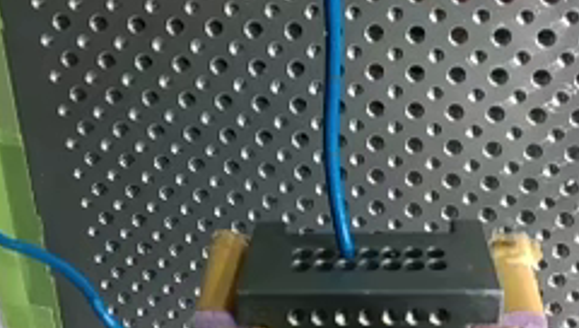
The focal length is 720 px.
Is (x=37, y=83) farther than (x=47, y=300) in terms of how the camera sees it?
No

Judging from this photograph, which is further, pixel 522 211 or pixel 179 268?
pixel 179 268

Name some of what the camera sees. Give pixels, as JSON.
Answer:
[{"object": "blue cable", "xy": [331, 85]}, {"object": "dark connector", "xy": [367, 276]}]

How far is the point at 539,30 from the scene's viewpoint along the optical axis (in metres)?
0.325

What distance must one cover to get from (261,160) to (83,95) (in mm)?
102

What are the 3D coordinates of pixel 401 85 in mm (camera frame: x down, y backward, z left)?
(-39, -356, -55)

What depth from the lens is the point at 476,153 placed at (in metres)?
0.364

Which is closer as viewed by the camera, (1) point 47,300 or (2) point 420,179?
(2) point 420,179

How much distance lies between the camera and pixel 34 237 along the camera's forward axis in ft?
1.516

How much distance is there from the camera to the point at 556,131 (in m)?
0.352

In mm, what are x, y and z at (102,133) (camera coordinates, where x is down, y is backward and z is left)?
(-17, -411, 102)

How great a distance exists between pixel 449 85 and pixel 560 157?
0.068 m

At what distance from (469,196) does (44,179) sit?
243mm

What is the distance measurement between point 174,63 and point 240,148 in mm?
56

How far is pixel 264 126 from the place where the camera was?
385 mm

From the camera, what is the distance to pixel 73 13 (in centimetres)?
37.7

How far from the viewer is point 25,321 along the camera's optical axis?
502 millimetres

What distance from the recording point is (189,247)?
438 mm
